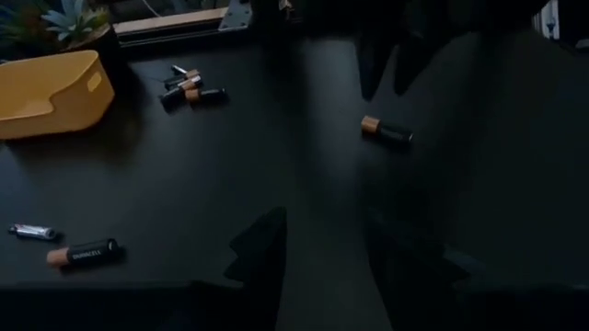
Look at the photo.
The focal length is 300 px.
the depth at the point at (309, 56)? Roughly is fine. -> about 0.42 m
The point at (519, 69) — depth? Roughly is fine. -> about 0.33 m
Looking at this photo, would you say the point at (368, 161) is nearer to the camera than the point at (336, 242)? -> no
